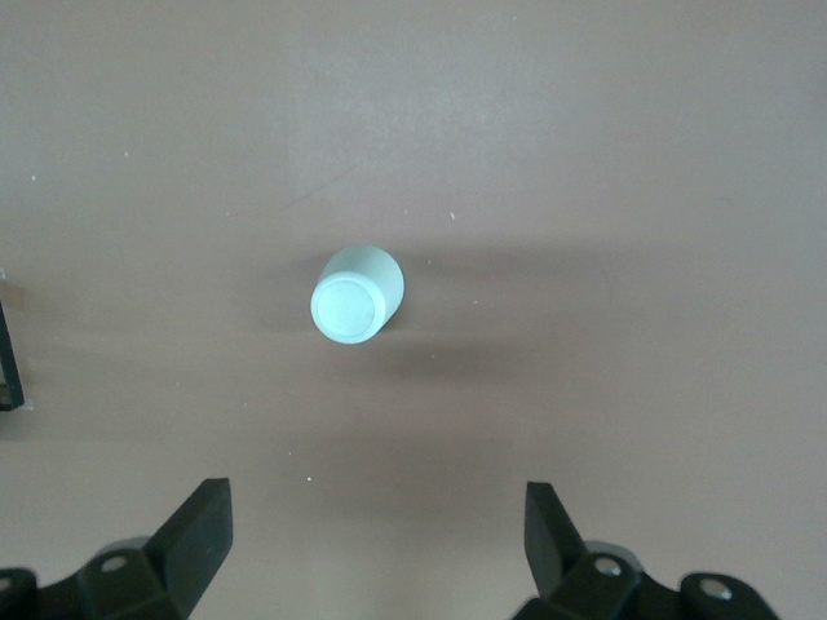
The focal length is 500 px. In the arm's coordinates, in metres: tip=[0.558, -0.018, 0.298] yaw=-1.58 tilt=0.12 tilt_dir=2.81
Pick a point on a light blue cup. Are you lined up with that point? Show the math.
Light blue cup: pixel (359, 289)
Where the gripper would land: (414, 302)
Offset right in the picture ≈ -0.036 m
Offset up in the picture ≈ 0.029 m
Picture right, in the arm's axes = (cos(yaw), sin(yaw)) = (cos(-1.58), sin(-1.58)) = (-0.009, -1.000)
Picture up, in the arm's axes = (-sin(yaw), cos(yaw)) = (1.000, -0.009)
Move = offset right · picture right + offset up · picture up = -0.036 · (-0.009, -1.000) + 0.029 · (1.000, -0.009) = (0.029, 0.036) m
Goal = tip + move = (0.558, -0.018) + (0.029, 0.036) = (0.587, 0.018) m
Length of the move = √(0.029² + 0.036²) = 0.046 m
Lined up (within 0.02 m)? 0.046 ≥ 0.02, so no
